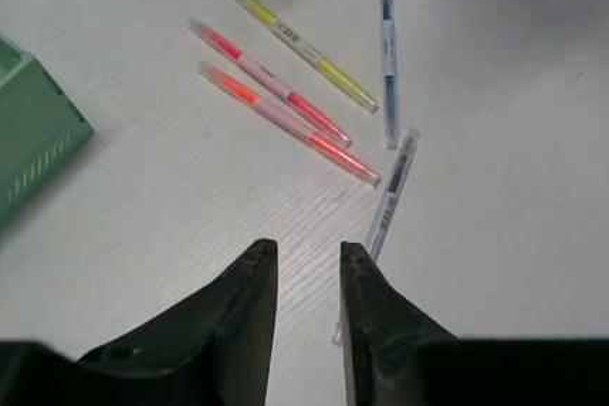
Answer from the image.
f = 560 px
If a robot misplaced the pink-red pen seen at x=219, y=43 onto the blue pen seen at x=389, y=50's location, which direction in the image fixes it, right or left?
left
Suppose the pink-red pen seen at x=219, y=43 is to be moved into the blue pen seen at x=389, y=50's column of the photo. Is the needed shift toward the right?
yes
